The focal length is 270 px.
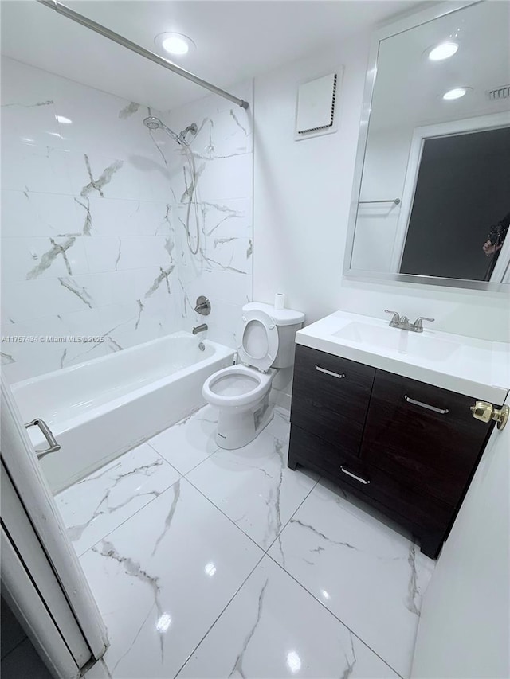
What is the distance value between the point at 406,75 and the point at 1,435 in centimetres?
193

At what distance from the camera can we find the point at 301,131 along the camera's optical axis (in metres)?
1.53

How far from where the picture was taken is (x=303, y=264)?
177 centimetres

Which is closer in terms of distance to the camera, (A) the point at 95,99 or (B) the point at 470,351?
(B) the point at 470,351

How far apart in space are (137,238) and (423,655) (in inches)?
106

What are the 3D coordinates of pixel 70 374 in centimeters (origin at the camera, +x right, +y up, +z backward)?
(-138, -26, -205)

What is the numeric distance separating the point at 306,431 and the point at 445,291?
974mm

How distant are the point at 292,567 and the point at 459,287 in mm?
1458

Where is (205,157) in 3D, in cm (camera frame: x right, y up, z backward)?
(-36, 134, -201)

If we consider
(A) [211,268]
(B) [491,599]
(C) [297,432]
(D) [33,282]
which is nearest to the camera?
(B) [491,599]

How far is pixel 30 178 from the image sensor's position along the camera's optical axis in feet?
5.54

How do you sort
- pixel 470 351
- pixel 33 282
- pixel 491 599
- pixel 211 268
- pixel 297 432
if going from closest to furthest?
pixel 491 599 < pixel 470 351 < pixel 297 432 < pixel 33 282 < pixel 211 268

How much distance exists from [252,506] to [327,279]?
1.35 meters

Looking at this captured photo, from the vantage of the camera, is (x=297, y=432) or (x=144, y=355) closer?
(x=297, y=432)

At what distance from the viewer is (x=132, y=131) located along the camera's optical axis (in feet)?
6.74

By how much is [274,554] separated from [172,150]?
279 centimetres

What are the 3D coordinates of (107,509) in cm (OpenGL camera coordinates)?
(-75, -87, -140)

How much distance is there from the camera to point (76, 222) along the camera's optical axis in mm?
1915

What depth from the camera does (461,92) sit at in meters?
1.14

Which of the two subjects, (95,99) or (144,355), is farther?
(144,355)

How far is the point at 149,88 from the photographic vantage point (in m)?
1.79

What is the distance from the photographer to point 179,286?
263cm

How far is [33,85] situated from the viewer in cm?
159
